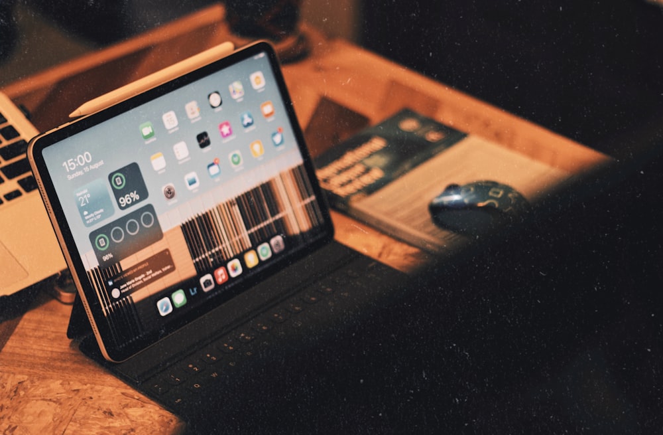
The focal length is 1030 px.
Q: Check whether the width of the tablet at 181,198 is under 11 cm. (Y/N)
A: N
